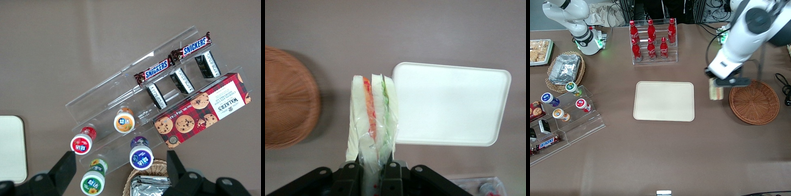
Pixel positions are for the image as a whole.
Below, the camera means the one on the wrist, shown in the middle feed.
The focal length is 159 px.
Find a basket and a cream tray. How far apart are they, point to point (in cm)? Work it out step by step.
Basket: pixel (289, 102), depth ≈ 47.7 cm
Cream tray: pixel (450, 104), depth ≈ 52.0 cm
Difference in the image plane ≈ 50.4 cm
Depth difference = 52.0 - 47.7 = 4.3 cm
Total distance = √(difference in the image plane² + depth difference²) = √(50.4² + 4.3²) = 50.6 cm
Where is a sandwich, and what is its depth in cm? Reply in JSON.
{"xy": [372, 118], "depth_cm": 16.6}
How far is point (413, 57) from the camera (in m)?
0.485
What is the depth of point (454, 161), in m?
0.566
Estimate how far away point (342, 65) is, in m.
0.480
